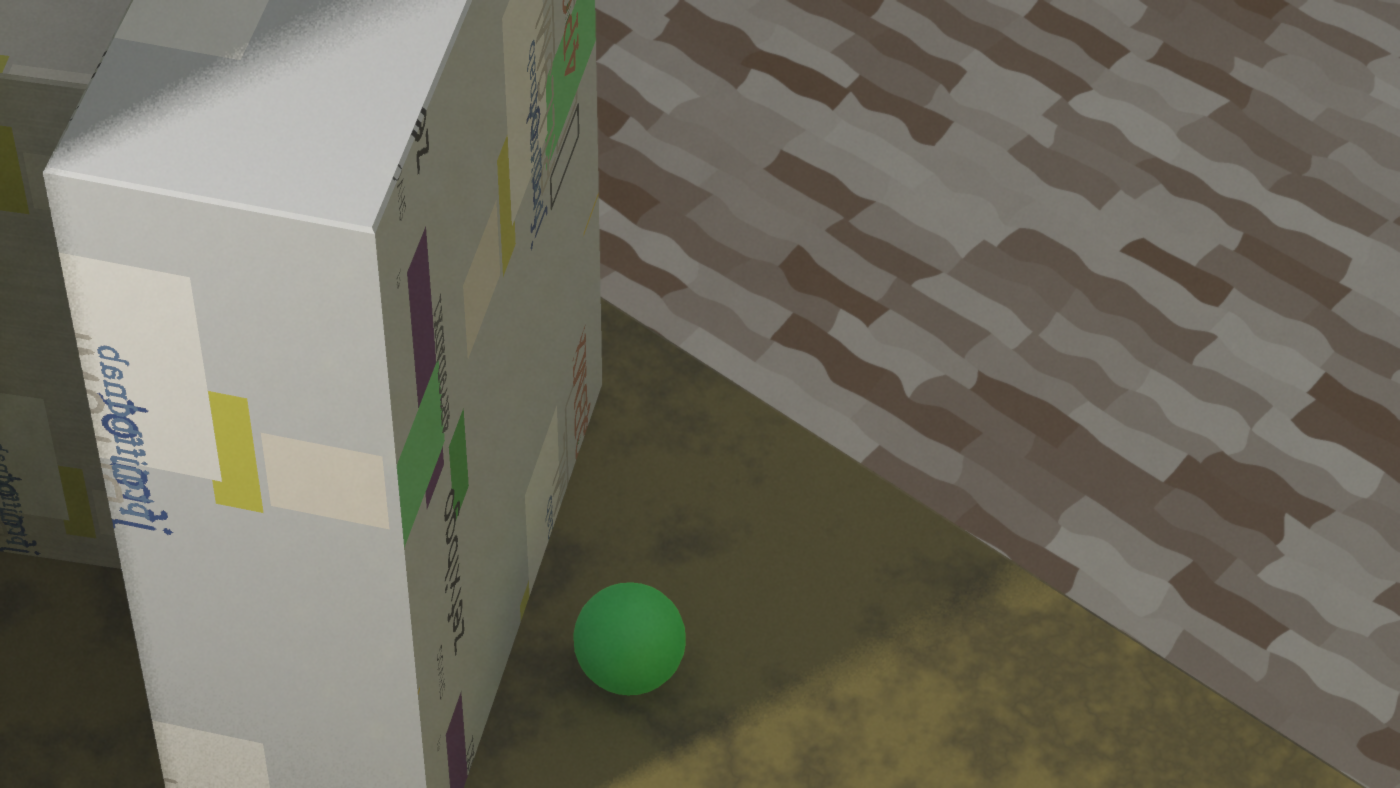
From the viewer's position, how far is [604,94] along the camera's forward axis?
88.69 inches

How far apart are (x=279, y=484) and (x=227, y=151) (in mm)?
84

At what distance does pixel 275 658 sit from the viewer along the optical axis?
0.740 metres

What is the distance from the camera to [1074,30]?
2.297 m

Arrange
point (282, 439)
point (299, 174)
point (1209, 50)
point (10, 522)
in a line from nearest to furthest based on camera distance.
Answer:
point (299, 174) → point (282, 439) → point (10, 522) → point (1209, 50)

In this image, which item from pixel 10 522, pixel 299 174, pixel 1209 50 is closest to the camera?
pixel 299 174

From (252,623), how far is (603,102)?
153.5 centimetres

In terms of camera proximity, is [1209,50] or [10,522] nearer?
[10,522]

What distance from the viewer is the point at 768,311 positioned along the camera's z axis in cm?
212.8

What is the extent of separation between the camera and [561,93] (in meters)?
0.769

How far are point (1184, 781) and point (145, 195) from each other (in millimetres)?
314

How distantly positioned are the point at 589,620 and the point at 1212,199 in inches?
56.68

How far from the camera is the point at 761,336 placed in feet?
6.937

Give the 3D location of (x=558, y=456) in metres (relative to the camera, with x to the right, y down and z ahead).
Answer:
(-0.036, 0.016, 0.850)

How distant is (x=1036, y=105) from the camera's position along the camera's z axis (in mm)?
2250

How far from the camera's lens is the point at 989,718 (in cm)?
82.5

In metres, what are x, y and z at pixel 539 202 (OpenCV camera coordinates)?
(-0.037, -0.044, 0.767)

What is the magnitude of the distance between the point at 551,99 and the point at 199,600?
0.137m

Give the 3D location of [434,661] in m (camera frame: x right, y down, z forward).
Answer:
(-0.059, 0.060, 0.749)

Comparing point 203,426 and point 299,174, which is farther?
point 203,426

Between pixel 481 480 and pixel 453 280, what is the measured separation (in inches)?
3.09

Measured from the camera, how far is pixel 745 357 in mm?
2103
